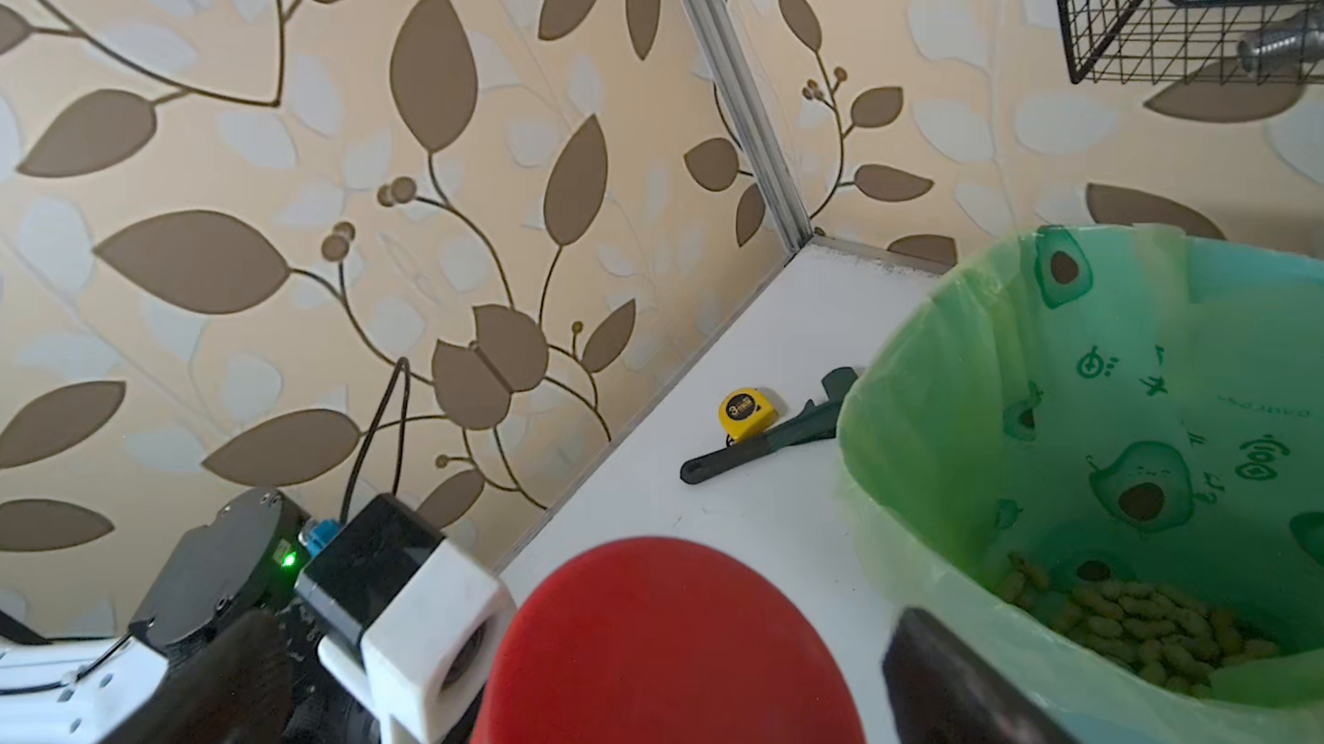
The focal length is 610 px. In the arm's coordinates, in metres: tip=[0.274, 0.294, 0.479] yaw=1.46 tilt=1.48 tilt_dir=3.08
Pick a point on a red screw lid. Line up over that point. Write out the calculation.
Red screw lid: at (672, 700)
Going straight down, the gripper lands at: (628, 695)
Offset right in the image: about 0.006 m
Offset up in the image: about 0.000 m
Image right, in the arm's axes = (cos(yaw), sin(yaw)) = (cos(1.46), sin(1.46)) = (0.111, 0.994)
Image up, in the arm's axes = (-sin(yaw), cos(yaw)) = (-0.994, 0.111)
Move = offset right * image right + offset up * image up = 0.006 * (0.111, 0.994) + 0.000 * (-0.994, 0.111) = (0.001, 0.006) m
New position = tip + move = (0.274, 0.294) + (0.001, 0.006) = (0.275, 0.300) m
Distance to move = sqrt(0.001^2 + 0.006^2) = 0.006 m
Lined up before the move (within 0.02 m)? 0.006 < 0.02, so yes
